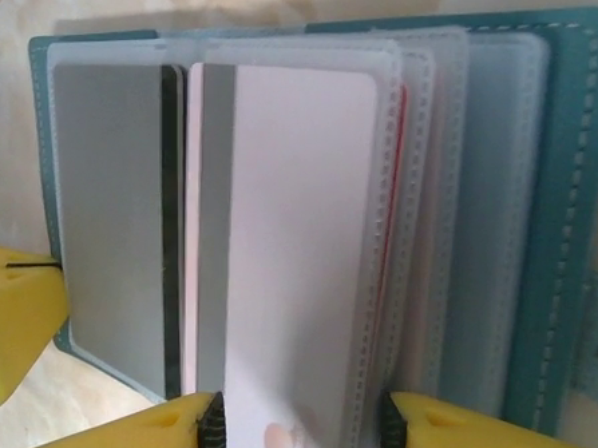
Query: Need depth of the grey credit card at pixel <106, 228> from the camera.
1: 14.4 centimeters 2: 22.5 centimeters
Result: 1
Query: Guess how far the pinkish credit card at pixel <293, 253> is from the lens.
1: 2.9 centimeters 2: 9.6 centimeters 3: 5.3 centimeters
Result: 2
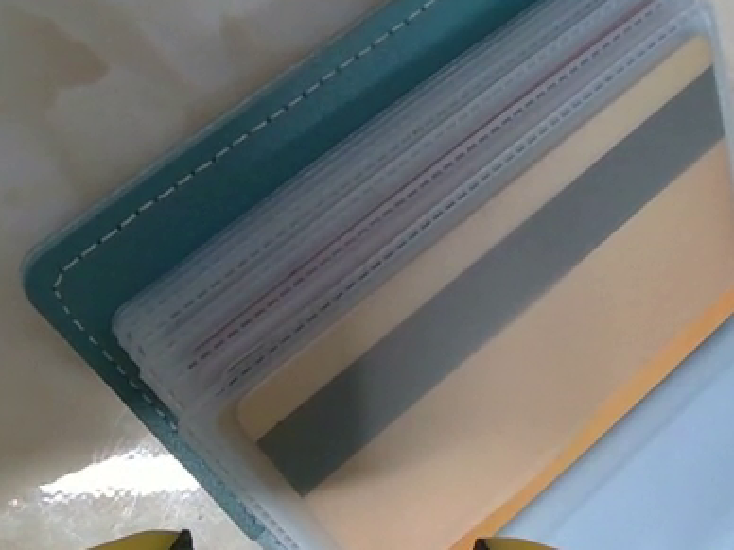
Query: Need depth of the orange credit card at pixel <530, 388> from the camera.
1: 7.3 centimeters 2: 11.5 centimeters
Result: 2
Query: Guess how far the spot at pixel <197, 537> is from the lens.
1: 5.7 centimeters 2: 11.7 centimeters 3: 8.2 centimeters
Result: 2
